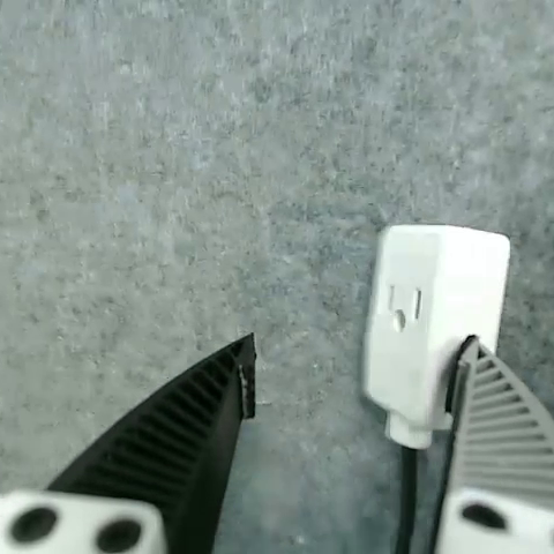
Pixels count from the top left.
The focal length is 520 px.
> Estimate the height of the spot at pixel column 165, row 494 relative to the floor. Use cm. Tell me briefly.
It's 8.4 cm up.
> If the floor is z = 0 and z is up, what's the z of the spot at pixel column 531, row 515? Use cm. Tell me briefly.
Its height is 7.3 cm.
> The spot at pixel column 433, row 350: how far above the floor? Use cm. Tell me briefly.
It's 1.8 cm up.
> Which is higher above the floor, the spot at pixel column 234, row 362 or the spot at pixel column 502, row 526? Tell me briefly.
It's the spot at pixel column 502, row 526.
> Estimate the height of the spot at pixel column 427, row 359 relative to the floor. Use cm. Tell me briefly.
It's 1.9 cm up.
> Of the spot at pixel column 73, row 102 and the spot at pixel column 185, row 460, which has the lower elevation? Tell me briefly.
It's the spot at pixel column 73, row 102.
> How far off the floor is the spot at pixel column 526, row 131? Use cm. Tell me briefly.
Its height is 0.0 cm.
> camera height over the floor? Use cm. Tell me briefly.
It's 15.4 cm up.
